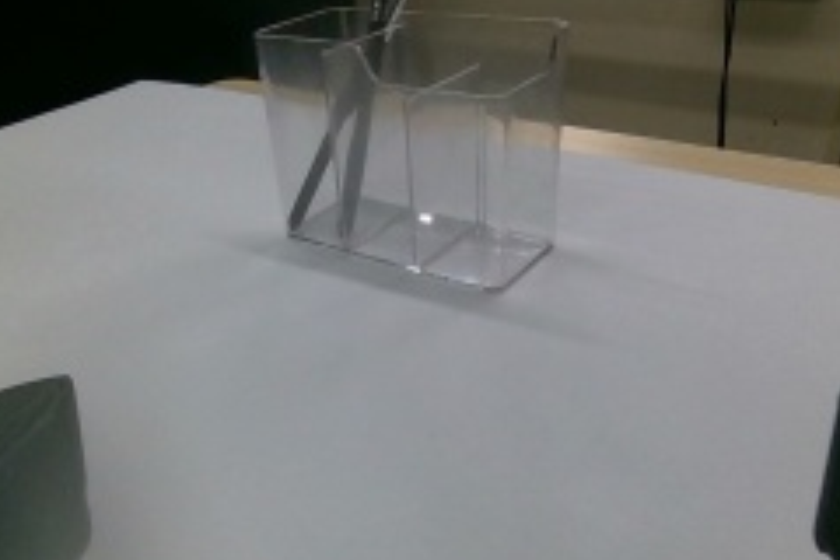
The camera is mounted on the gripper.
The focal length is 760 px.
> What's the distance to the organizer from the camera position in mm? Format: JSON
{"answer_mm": 302}
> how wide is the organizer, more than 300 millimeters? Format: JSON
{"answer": false}
